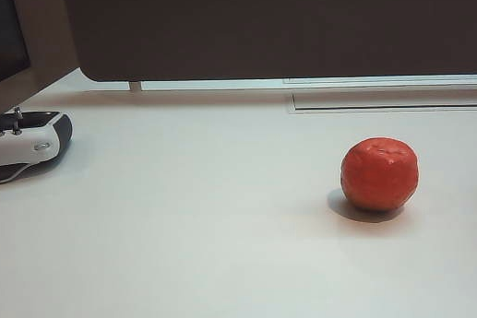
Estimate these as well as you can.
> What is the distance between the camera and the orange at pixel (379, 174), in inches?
I'd estimate 15.3 in.
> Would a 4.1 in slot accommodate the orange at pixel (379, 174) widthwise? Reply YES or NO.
YES.
